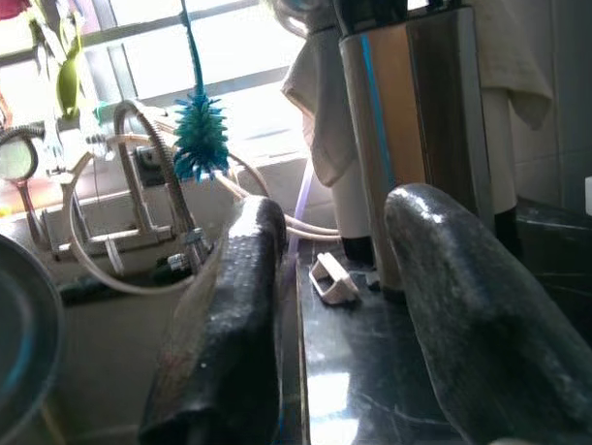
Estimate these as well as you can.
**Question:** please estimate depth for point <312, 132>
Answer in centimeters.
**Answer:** 41.9 cm.

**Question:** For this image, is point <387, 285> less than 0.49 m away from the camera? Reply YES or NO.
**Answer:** YES.

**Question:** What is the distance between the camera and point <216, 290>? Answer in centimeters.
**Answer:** 6.0 cm.

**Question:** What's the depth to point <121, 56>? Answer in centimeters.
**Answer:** 58.5 cm.

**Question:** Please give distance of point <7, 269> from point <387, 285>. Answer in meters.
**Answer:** 0.322 m.

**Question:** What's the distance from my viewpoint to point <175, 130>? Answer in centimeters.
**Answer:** 39.9 cm.

